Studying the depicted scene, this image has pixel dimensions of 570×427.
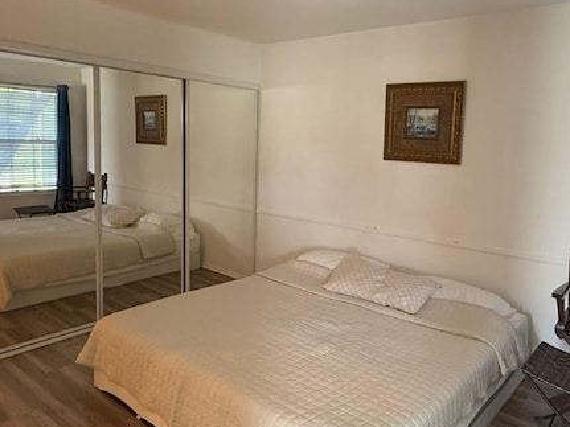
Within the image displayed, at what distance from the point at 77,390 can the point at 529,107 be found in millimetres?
3323

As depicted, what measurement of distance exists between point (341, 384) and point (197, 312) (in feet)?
3.58

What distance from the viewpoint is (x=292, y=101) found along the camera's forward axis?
422 centimetres

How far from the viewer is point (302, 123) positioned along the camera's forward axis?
164 inches

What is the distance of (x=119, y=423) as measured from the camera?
8.18ft

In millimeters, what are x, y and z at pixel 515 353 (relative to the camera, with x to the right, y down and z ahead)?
(1357, 823, 2583)

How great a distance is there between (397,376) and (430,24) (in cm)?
250

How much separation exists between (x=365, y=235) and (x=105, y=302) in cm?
217

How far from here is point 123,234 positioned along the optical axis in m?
3.78

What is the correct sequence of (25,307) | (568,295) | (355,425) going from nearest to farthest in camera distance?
1. (355,425)
2. (568,295)
3. (25,307)

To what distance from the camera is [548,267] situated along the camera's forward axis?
284cm

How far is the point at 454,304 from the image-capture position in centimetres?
292

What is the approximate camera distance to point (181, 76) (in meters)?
3.83

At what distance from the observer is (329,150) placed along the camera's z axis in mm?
3962

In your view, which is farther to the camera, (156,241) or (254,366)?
(156,241)

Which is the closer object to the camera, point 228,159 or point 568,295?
point 568,295

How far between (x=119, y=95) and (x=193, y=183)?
974 millimetres

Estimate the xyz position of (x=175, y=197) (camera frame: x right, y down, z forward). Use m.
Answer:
(-0.96, -0.15, 4.04)

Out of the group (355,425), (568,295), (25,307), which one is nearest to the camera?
(355,425)

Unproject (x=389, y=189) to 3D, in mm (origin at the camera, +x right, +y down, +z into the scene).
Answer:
(855, -197, 3588)

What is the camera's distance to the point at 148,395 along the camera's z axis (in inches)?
91.5

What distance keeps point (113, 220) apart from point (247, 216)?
143 cm

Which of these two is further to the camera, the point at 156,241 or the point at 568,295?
the point at 156,241
